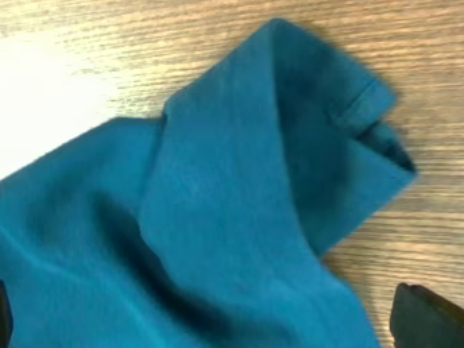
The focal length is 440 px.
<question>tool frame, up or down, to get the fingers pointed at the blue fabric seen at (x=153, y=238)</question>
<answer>down</answer>
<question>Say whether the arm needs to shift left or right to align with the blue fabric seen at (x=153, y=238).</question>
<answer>left</answer>
